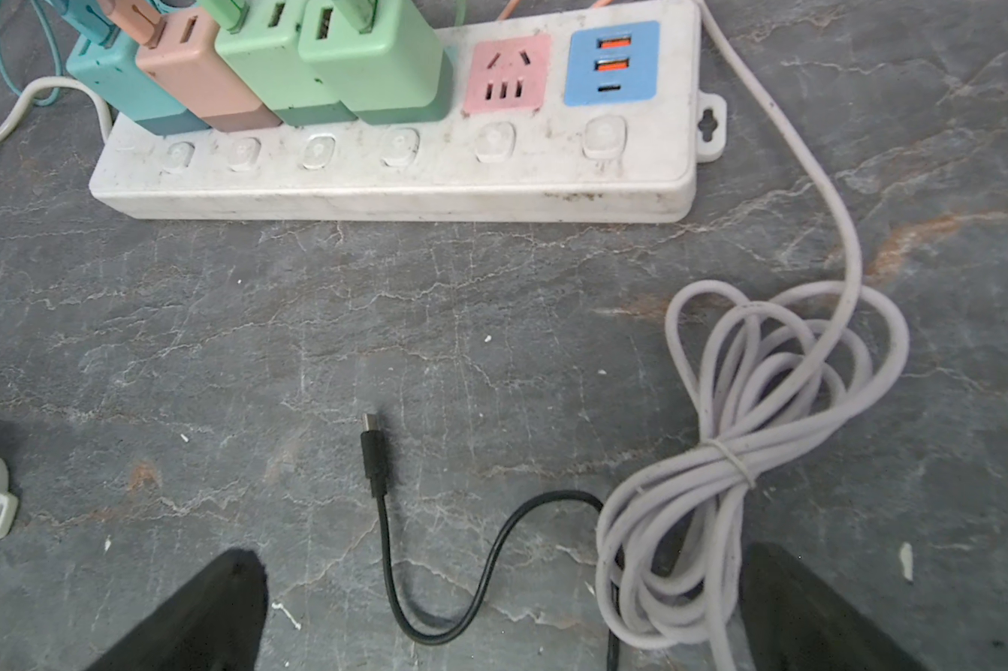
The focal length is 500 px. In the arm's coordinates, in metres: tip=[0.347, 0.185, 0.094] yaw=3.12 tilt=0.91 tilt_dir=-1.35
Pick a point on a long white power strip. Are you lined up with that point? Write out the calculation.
Long white power strip: at (404, 178)
Spot straight below the gripper: (579, 549)
Error right in the picture ~ -0.058 m
Error up in the picture ~ 0.127 m
Picture right, in the arm's axes = (cos(yaw), sin(yaw)) = (cos(3.12), sin(3.12)) = (-1.000, 0.022)
Picture up, in the arm's axes = (-sin(yaw), cos(yaw)) = (-0.022, -1.000)
Move = error right * picture right + error up * picture up = -0.058 * (-1.000, 0.022) + 0.127 * (-0.022, -1.000) = (0.055, -0.128) m
Goal = tip + move = (0.347, 0.185) + (0.055, -0.128) = (0.402, 0.057) m
Distance to move = sqrt(0.055**2 + (-0.128)**2) = 0.139 m
Lined up (within 0.02 m)? 0.139 >= 0.02, so no
